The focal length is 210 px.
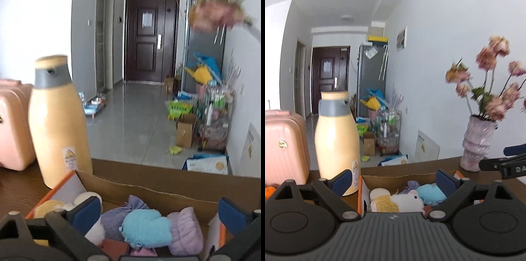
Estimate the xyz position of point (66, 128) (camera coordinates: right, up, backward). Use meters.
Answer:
(-0.139, 0.005, -0.440)

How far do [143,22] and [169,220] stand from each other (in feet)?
15.231

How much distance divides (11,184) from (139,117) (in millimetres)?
2532

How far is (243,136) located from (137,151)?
1.081 metres

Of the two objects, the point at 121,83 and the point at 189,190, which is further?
the point at 121,83

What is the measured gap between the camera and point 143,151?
2153mm

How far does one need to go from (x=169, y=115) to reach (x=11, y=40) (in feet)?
9.014

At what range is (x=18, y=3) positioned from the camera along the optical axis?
240.4 centimetres

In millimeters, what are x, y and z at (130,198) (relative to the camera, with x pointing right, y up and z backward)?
(-2, -134, -397)

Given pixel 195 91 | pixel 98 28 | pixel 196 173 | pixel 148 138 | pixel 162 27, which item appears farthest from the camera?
pixel 162 27

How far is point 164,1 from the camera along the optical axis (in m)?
3.866

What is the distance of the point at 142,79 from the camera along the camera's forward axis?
15.536ft

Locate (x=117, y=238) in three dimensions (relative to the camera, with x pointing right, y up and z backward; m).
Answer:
(-0.027, -0.186, -0.326)

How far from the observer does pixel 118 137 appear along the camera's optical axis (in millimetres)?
2459

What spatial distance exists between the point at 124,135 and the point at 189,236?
2204 millimetres

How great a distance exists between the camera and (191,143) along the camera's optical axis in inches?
81.95

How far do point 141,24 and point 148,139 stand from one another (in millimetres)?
3112

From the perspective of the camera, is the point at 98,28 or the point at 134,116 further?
the point at 98,28

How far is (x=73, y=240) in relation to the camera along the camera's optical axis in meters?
0.072

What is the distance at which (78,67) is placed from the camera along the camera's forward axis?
2.895 m

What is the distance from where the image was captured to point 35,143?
46.9cm

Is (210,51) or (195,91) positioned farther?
(195,91)

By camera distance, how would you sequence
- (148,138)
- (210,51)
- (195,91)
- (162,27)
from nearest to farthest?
(148,138)
(210,51)
(195,91)
(162,27)
